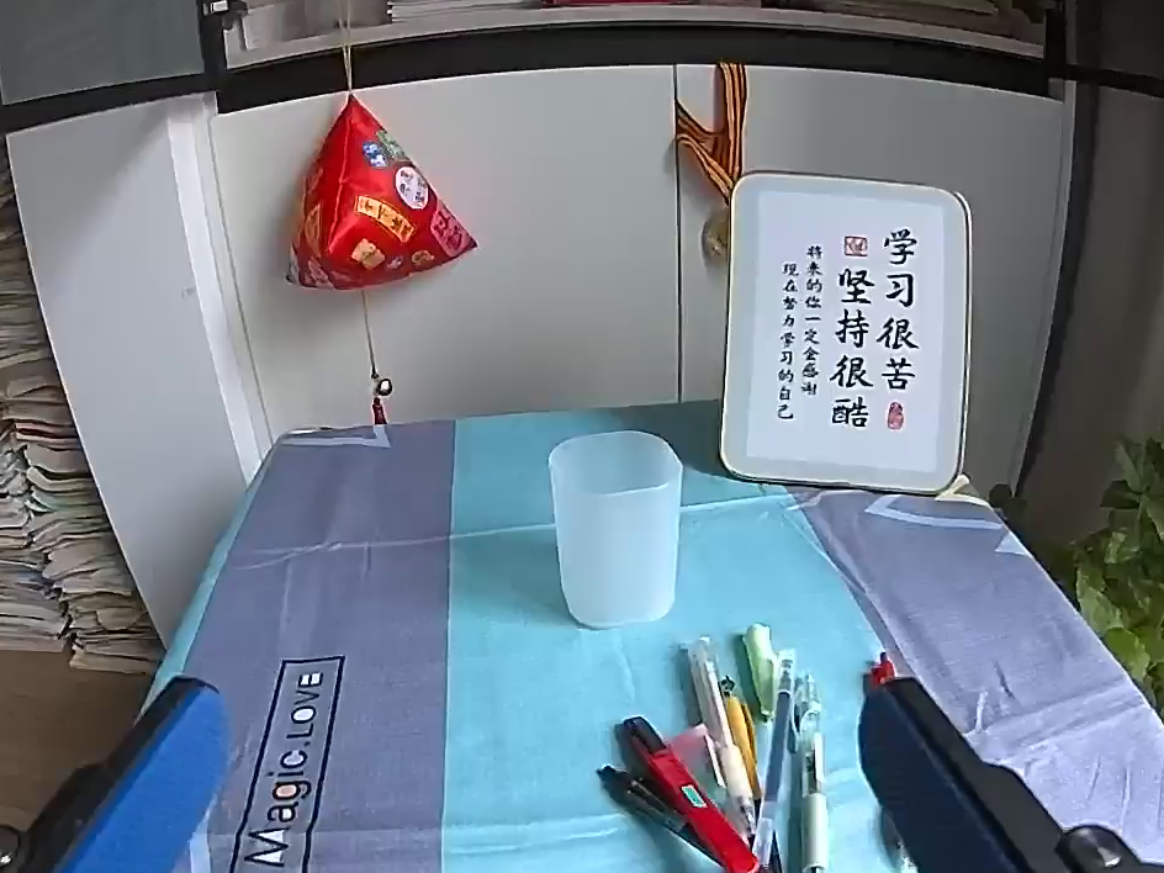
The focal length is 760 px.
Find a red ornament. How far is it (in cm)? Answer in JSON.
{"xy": [375, 222], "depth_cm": 66.3}
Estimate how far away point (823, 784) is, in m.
0.32
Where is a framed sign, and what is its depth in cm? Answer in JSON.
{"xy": [847, 278], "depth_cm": 52.9}
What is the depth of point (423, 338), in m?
0.86
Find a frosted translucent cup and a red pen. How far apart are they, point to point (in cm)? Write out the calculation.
Frosted translucent cup: pixel (614, 567), depth ≈ 41.4 cm
Red pen: pixel (731, 851), depth ≈ 26.9 cm
Gap in the image plane ≈ 10.6 cm
Depth gap = 41.4 - 26.9 = 14.5 cm
Straight-line distance = √(gap in the image plane² + depth gap²) = √(10.6² + 14.5²) = 18.0 cm
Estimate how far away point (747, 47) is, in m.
0.72
